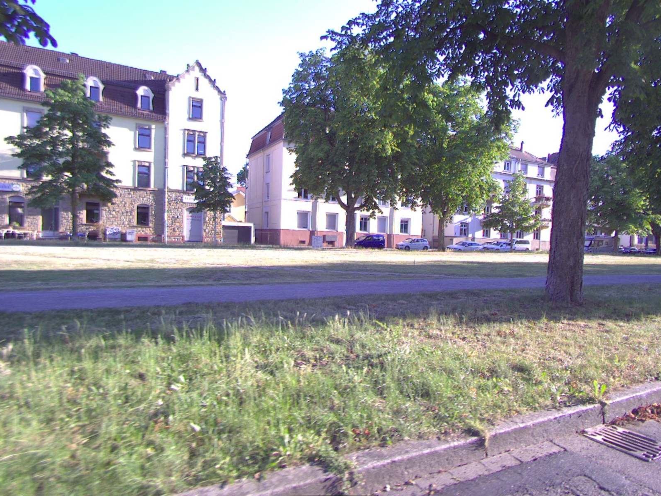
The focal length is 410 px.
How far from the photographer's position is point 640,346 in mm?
5527

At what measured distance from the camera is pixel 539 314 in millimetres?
7178

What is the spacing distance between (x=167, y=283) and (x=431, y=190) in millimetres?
29301

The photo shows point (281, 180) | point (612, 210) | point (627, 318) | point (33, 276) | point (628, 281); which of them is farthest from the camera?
point (612, 210)

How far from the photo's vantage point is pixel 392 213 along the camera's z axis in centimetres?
5232

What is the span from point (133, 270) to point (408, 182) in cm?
2601

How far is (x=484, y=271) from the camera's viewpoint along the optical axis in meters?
16.1

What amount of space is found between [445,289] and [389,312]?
2883 millimetres

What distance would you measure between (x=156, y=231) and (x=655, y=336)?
132 feet

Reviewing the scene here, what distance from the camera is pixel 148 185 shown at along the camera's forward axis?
39379 millimetres

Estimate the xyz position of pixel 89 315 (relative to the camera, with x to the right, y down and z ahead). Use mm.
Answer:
(-3526, 951, 6008)

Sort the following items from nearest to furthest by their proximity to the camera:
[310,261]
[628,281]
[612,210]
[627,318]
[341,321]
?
1. [341,321]
2. [627,318]
3. [628,281]
4. [310,261]
5. [612,210]

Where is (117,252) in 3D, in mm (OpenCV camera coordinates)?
(-10241, 221, 19800)

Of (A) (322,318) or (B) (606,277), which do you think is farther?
(B) (606,277)

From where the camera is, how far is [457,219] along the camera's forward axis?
189 ft

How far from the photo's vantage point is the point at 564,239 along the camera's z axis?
8.19 m

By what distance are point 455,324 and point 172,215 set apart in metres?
38.4

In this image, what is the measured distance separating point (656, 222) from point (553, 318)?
6367 centimetres

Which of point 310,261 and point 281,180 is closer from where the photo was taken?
point 310,261

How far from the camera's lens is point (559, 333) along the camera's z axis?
5.89 m

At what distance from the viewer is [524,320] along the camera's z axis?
21.8 feet

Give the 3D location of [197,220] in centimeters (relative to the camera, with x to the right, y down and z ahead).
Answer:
(-1351, -264, 4162)

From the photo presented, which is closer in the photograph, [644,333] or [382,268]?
[644,333]
